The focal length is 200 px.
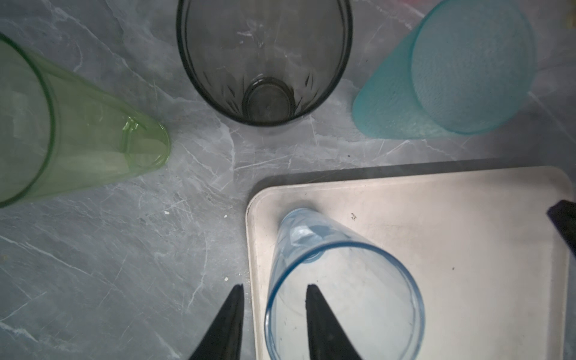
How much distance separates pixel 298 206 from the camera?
241mm

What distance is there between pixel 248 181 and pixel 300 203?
6.6 centimetres

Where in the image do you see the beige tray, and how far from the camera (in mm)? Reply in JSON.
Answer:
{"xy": [467, 233], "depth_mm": 247}

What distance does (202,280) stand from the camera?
9.81 inches

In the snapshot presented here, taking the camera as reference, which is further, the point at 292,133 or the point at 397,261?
the point at 292,133

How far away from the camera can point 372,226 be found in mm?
244

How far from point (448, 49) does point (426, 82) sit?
0.02 metres

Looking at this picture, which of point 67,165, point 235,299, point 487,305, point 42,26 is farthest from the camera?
point 487,305

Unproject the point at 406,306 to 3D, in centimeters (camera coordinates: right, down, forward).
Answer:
(7.1, 6.3, 11.0)

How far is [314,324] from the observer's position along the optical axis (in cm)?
7.5

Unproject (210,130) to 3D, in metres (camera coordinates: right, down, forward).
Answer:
(-0.077, -0.056, 0.235)

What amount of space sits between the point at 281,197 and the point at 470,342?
0.992 ft

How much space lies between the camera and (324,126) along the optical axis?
23.7 centimetres

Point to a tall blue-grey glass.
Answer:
(343, 280)

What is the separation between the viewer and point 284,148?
238 millimetres

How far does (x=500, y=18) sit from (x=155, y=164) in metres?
0.29

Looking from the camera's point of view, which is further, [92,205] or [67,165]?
[92,205]

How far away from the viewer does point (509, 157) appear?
24.3cm

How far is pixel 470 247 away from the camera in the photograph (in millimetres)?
248
